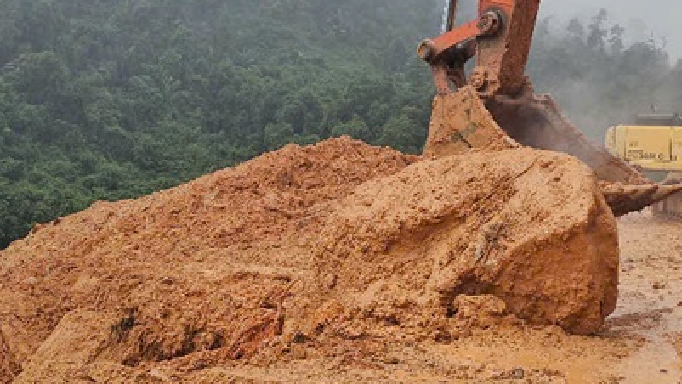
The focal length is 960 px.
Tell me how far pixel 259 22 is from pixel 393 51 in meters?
7.81

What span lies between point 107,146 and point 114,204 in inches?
1173

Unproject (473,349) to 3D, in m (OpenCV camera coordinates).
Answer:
(0.69, 0.82, 4.97)

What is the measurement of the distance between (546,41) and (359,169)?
52.1m

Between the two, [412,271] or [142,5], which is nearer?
[412,271]

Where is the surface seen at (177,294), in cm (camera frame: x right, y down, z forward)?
(-98, 62, 582)

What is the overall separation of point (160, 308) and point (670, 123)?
13430 millimetres

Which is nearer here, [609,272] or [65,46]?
[609,272]

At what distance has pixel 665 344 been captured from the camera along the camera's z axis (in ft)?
17.6

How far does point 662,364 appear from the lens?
15.9 ft

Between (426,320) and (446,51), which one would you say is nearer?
(426,320)

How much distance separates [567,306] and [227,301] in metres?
1.99

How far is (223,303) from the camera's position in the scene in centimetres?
573

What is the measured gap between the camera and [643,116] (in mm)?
17372

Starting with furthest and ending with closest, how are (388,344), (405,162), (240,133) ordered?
(240,133)
(405,162)
(388,344)

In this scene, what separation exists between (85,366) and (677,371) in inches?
119

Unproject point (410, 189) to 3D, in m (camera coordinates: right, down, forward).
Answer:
(0.46, -0.02, 6.22)

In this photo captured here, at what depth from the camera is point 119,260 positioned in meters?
6.70

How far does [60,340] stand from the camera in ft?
18.3

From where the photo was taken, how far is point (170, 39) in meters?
49.2

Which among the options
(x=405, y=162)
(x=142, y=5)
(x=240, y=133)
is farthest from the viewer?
(x=142, y=5)

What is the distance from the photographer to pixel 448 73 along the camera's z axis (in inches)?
363

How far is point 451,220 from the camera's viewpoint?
5.82 meters
